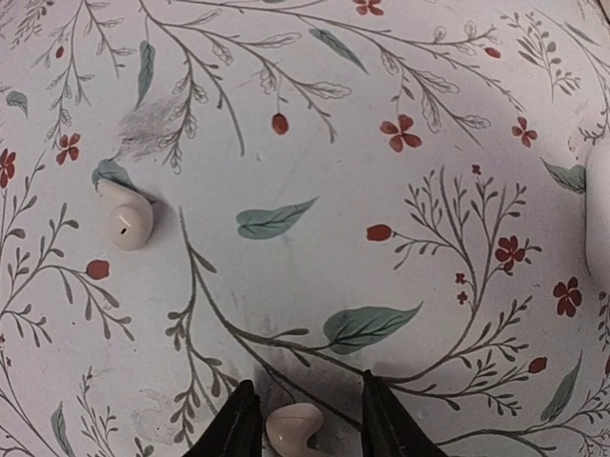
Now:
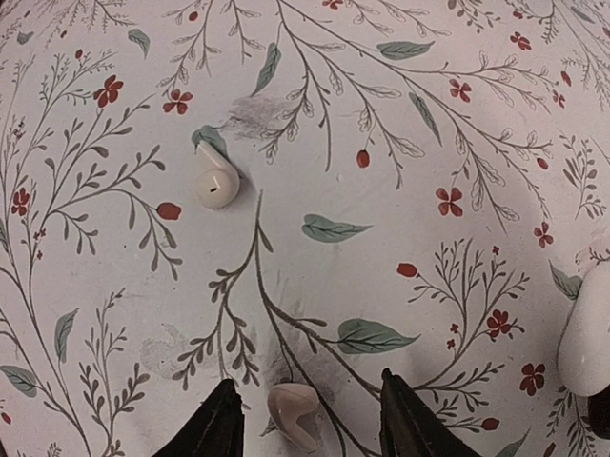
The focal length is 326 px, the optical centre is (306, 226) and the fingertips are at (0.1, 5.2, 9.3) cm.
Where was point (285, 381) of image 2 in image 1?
[283, 407]
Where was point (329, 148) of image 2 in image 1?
[237, 127]
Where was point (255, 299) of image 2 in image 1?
[219, 331]
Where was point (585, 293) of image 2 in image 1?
[594, 181]
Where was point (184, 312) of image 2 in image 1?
[155, 371]
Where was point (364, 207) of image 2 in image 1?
[300, 179]
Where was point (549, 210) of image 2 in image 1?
[520, 102]
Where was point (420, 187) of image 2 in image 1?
[359, 129]
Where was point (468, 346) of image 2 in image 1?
[483, 291]
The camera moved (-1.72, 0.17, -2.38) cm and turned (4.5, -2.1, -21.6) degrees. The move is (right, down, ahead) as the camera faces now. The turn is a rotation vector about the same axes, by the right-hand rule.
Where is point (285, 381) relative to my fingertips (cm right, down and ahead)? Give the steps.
Same point in image 1: (283, 407)
Lens distortion: too large to triangulate
Depth ≈ 11.5 cm
Right of the camera ≈ -0.8 cm
Down from the camera ≈ 6.0 cm
Offset = (right, down, depth) - fingertips = (-0.8, 6.0, 11.5) - (0.1, 5.2, 9.3) = (-0.9, 0.8, 2.2) cm
Between the fingers? no
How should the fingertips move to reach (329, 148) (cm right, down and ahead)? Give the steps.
Same point in image 1: (237, 127)
Lens distortion: small
Corrected for the turn = (237, 127) rotated by (-4.5, 2.1, 21.6) degrees = (286, 139)
Disparity in x = 286 - 329 = -43 px
Pixels from centre = 286 - 306 = -20 px
Depth = (focal length * move right - pixels from centre * move ahead) / disparity = (326 * (-1.72) - (-20) * (-2.38)) / (-43) = (-560.72 - 47.6) / (-43) = -608.32 / (-43) = 14.1 cm
Right of the camera = (x - centre x) * depth / focal length = (329 - 306) * 14.1 / 326 = 1.0 cm
Down from the camera = (y - centre y) * depth / focal length = (148 - 226) * 14.1 / 326 = -3.4 cm
Offset = (right, down, depth) - fingertips = (1.0, -3.4, 14.1) - (0.1, 5.2, 9.3) = (0.9, -8.6, 4.8) cm
Between the fingers? no
